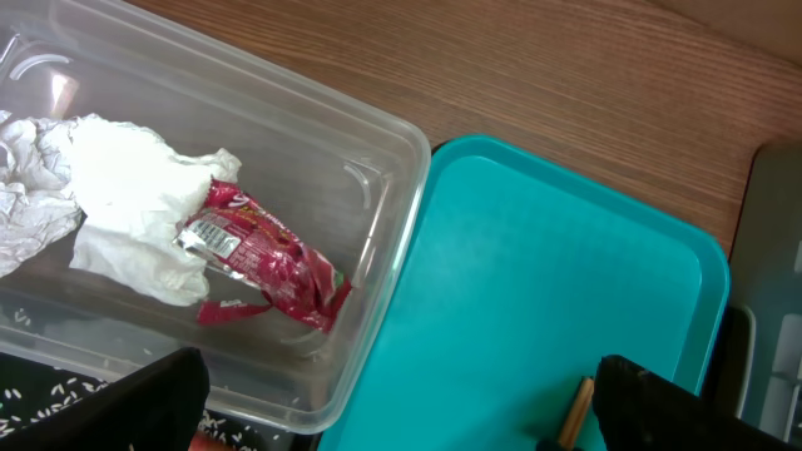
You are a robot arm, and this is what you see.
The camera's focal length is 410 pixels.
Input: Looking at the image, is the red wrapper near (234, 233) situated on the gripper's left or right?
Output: left
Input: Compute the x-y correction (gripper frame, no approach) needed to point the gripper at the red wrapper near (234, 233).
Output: 10.3 cm left / 4.2 cm down
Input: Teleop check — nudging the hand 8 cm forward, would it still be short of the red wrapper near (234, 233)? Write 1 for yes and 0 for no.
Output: 1
